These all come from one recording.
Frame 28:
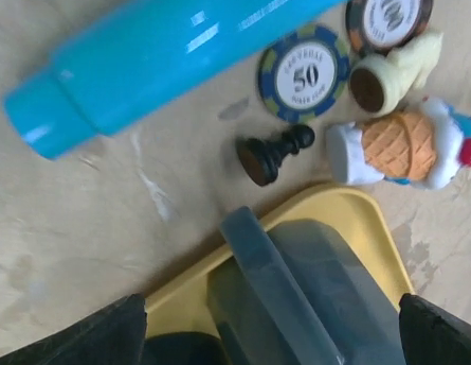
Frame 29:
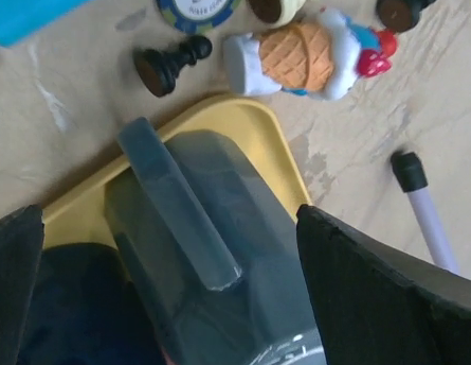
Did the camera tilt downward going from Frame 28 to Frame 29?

yes

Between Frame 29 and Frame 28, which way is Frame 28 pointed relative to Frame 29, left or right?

left

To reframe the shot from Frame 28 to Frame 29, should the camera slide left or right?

right

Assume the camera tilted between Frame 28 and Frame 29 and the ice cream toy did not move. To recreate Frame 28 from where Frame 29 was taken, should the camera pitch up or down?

up

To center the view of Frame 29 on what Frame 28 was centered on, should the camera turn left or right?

left

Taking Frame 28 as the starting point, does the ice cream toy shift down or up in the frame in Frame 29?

up

